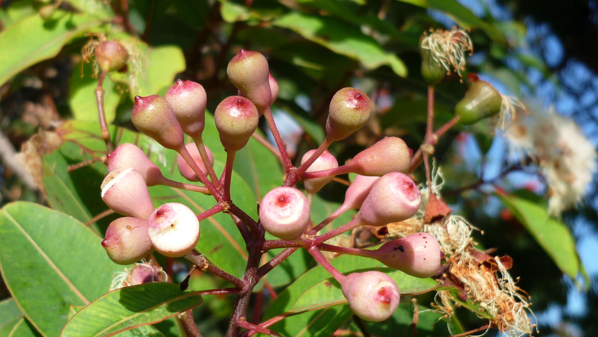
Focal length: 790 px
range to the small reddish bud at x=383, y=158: 234 mm
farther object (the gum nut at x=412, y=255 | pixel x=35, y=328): Pixel x=35, y=328
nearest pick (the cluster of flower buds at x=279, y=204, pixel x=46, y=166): The cluster of flower buds at x=279, y=204
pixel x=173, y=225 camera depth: 223 mm
